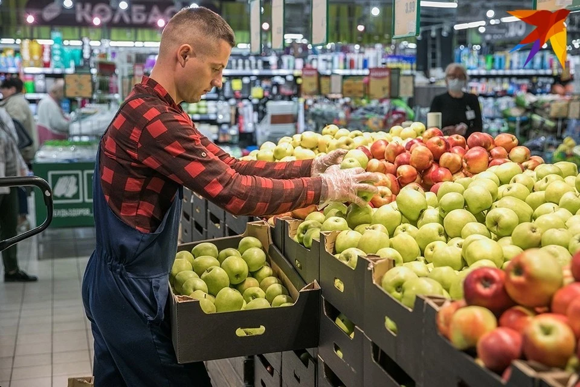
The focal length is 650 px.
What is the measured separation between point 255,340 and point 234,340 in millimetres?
76

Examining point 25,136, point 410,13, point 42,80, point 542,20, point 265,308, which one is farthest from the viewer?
point 42,80

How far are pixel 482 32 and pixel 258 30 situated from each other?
32.9 feet

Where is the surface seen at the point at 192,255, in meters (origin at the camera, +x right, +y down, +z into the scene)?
(-0.41, 0.26, 2.76)

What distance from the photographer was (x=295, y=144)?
3625 millimetres

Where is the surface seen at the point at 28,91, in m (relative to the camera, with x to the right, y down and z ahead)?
(-4.59, -1.78, 11.44)

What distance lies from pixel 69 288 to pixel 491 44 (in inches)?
450

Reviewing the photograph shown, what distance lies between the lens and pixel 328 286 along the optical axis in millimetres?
2230

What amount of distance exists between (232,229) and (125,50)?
17.9 feet

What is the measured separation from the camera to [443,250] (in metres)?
1.98

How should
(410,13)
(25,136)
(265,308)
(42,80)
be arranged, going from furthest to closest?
(42,80) → (25,136) → (410,13) → (265,308)

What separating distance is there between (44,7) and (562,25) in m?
10.3

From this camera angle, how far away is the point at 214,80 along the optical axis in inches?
93.8

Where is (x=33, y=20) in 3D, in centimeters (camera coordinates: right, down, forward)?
(-437, -294, 1112)

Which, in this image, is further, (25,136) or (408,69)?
(408,69)

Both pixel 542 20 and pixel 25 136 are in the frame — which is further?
pixel 25 136

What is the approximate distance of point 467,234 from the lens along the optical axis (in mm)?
2111

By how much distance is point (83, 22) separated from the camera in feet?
35.9

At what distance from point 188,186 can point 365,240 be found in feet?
2.02

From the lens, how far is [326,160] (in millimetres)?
2678

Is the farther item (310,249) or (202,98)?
(202,98)

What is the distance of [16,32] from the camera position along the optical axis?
11.6m

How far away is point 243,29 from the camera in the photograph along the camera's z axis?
12375 mm
